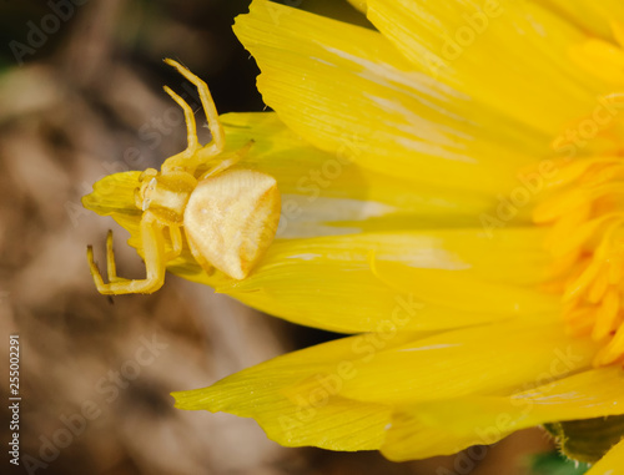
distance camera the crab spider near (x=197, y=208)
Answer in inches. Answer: Roughly 2.4 inches from the viewpoint.
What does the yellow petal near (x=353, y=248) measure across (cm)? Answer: 0.8 centimeters or so.
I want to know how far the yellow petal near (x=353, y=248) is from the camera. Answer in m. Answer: About 0.057 meters from the camera.
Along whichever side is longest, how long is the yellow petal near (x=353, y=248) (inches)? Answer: My estimate is 1.0 inches.
